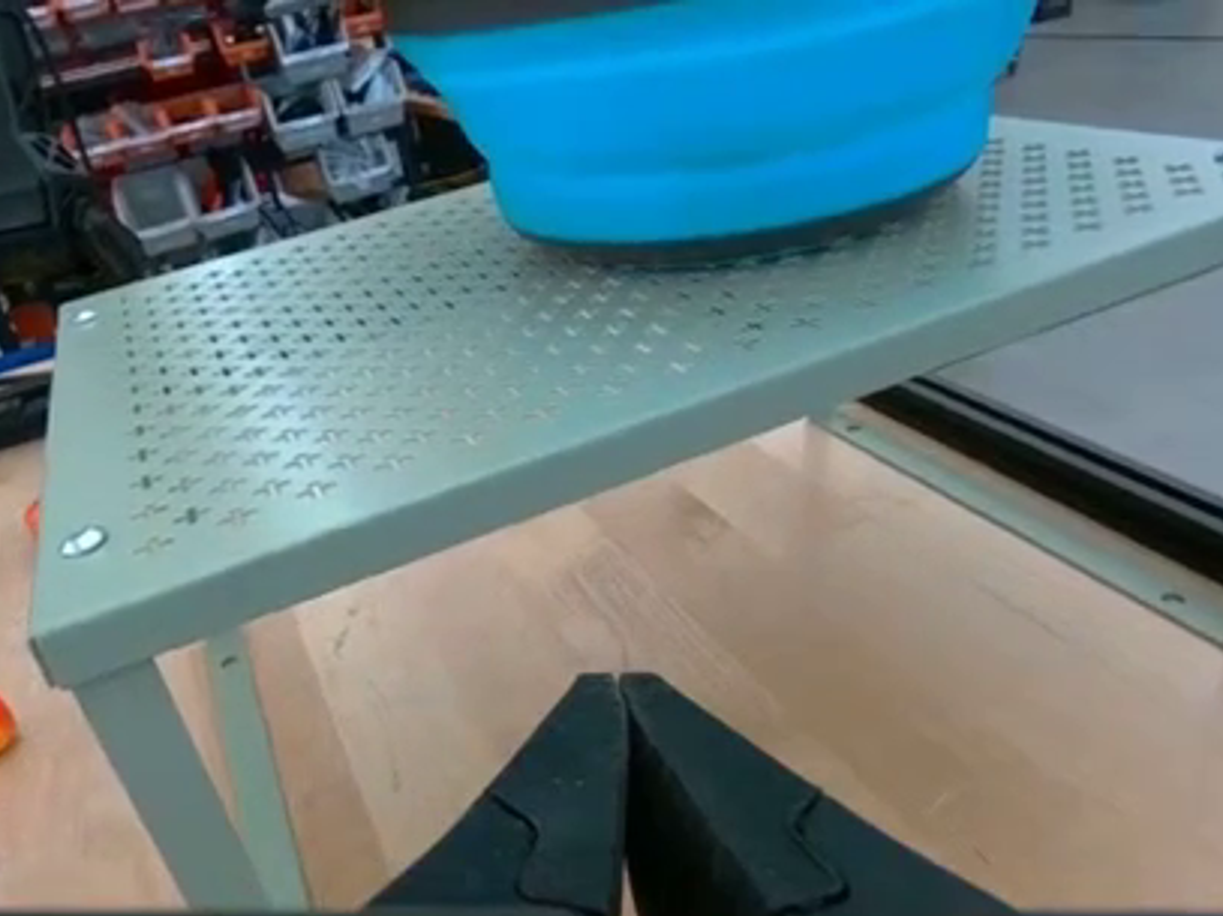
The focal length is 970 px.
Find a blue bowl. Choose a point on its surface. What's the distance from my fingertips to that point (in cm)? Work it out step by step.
Where the fingertips would meet: at (612, 711), depth ≈ 10.9 cm
Blue bowl: at (689, 121), depth ≈ 22.0 cm
Forward = object depth - fingertip depth = 22.0 - 10.9 = 11.1 cm
Right of the fingertips ≈ 2.8 cm
Down from the fingertips ≈ -11.5 cm
Straight-line distance = √(forward² + right² + down²) = √(11.1² + 2.8² + (-11.5)²) = 16.2 cm
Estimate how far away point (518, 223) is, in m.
0.28
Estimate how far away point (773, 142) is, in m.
0.22
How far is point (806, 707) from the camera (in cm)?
32.6
